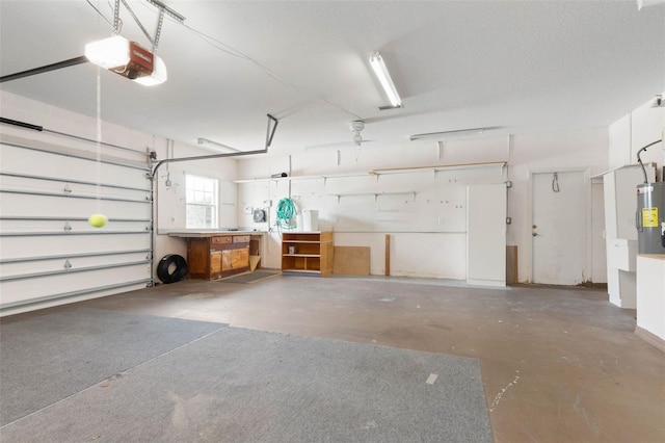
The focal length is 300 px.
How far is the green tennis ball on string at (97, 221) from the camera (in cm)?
232.8
